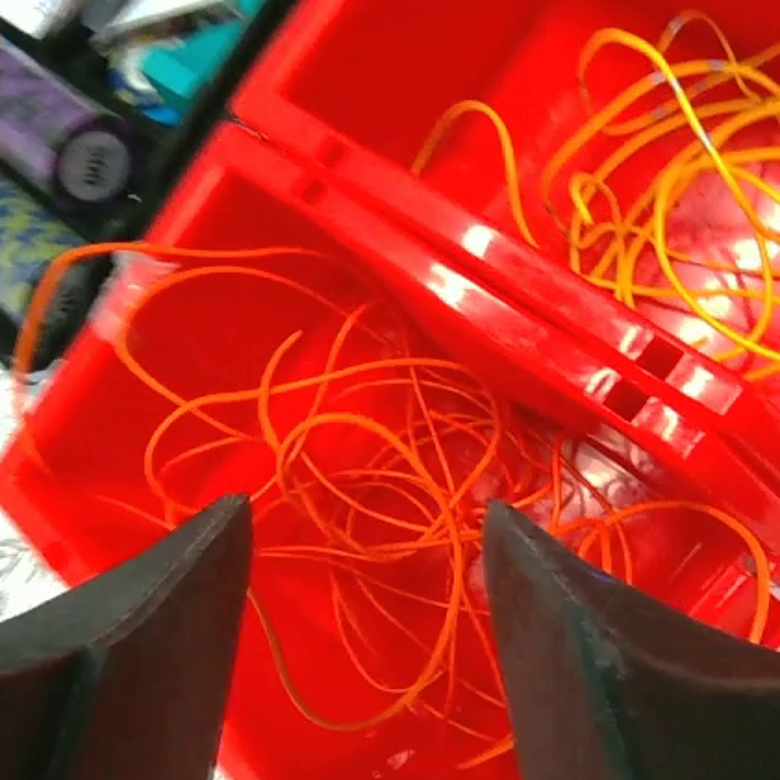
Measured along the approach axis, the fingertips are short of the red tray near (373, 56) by 12 centimeters.
